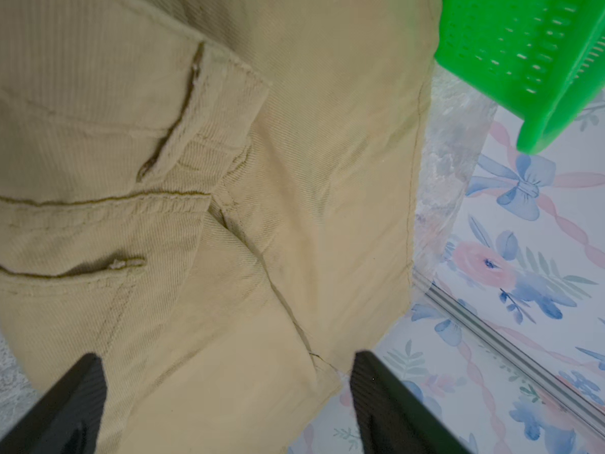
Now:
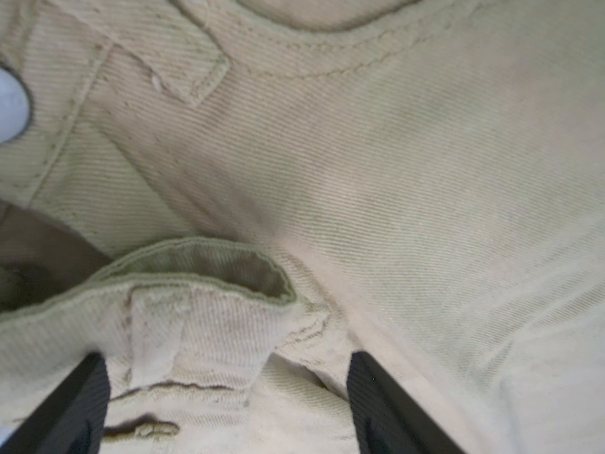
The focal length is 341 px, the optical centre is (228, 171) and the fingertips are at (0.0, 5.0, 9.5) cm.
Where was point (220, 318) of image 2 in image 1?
[236, 91]
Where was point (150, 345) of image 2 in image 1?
[202, 103]
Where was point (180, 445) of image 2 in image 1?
[145, 279]
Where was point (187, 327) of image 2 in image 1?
[221, 95]
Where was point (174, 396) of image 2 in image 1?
[159, 206]
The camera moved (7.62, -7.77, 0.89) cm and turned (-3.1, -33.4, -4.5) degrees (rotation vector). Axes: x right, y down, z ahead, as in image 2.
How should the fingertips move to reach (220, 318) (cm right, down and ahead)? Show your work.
In image 1: (236, 91)
Lens distortion: small
Without the rotation = (236, 91) rotated by (3.1, 33.4, 4.5) degrees = (476, 61)
Parallax in y = 61 − 318 = -257 px
Pixels from centre = 61 − 171 = -110 px
Depth = (focal length × move down − pixels from centre × move ahead) ÷ parallax = (341 × (-7.77) − (-110) × 0.89) ÷ (-257) = (-2649.57 − (-97.9)) ÷ (-257) = -2551.67 ÷ (-257) = 9.9 cm
Right of the camera ≈ -0.2 cm
Down from the camera ≈ 4.0 cm
From the fingertips = (right, down, depth) − fingertips = (-0.2, 4.0, 9.9) − (0.0, 5.0, 9.5) = (-0.2, -1.0, 0.4) cm
Is that point where the fingertips would close? maybe
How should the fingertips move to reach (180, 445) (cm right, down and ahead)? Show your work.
In image 1: (145, 279)
Lens distortion: small
Without the rotation = (145, 279) rotated by (3.1, 33.4, 4.5) degrees = (342, 262)
Parallax in y = 262 − 445 = -183 px
Pixels from centre = 262 − 171 = 91 px
Depth = (focal length × move down − pixels from centre × move ahead) ÷ parallax = (341 × (-7.77) − 91 × 0.89) ÷ (-183) = (-2649.57 − 80.99) ÷ (-183) = -2730.56 ÷ (-183) = 14.9 cm
Right of the camera ≈ -2.1 cm
Down from the camera ≈ 11.2 cm
From the fingertips = (right, down, depth) − fingertips = (-2.1, 11.2, 14.9) − (0.0, 5.0, 9.5) = (-2.1, 6.2, 5.4) cm
Is that point where the fingertips would close? no
